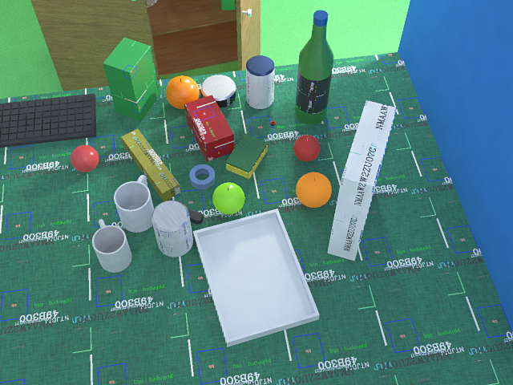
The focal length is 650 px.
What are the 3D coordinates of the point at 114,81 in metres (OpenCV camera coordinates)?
(-0.322, -0.251, 1.460)

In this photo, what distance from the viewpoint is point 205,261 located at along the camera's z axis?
1.332 metres

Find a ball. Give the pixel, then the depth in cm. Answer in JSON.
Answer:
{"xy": [84, 158], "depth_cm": 141.6}

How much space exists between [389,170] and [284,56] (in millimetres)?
1393

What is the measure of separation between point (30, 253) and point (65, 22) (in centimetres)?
118.9

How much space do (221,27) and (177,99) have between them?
4.625ft

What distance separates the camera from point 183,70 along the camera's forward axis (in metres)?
2.688

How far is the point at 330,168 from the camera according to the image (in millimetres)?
1469

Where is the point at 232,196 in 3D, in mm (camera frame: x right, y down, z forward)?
(-51, 8, 1353)

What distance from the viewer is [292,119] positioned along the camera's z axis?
5.080ft

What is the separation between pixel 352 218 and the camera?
47.69 inches

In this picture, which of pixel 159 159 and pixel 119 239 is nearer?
pixel 119 239

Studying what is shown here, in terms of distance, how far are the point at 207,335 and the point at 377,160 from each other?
1.529 feet

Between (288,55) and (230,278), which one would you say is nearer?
(230,278)

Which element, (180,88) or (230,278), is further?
(180,88)

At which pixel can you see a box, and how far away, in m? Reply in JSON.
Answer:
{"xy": [131, 79], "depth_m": 1.427}

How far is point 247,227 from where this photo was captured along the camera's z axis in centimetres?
137.8

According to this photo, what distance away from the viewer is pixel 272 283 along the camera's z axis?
4.278 ft

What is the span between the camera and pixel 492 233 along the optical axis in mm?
1281
